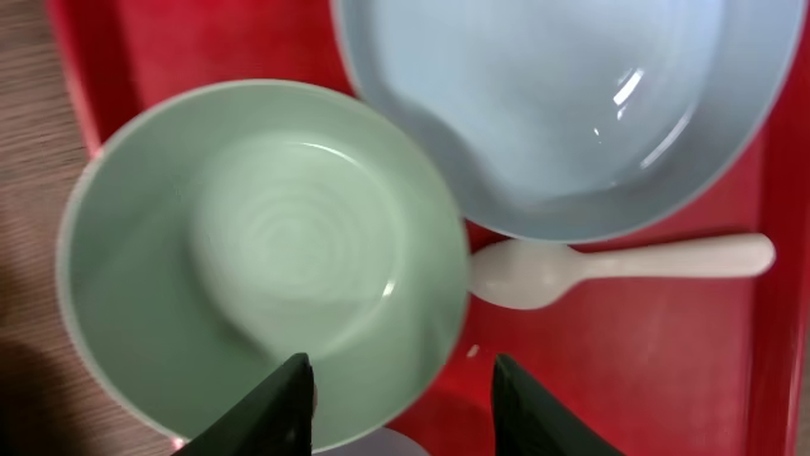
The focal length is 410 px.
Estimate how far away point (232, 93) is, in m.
0.116
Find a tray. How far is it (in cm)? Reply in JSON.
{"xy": [665, 355], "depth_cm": 21.3}
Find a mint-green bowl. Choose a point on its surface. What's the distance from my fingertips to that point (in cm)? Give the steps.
Where the fingertips would meet: pixel (401, 375), depth ~ 9.5 cm
Mint-green bowl: pixel (262, 242), depth ~ 16.6 cm
Forward = object depth - fingertip depth = 16.6 - 9.5 = 7.1 cm
Right of the fingertips ~ -5.7 cm
Down from the fingertips ~ -2.8 cm
Total distance = sqrt(forward**2 + right**2 + down**2) = sqrt(7.1**2 + (-5.7)**2 + (-2.8)**2) = 9.5 cm
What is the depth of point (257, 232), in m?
0.165
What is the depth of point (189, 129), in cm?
12.8
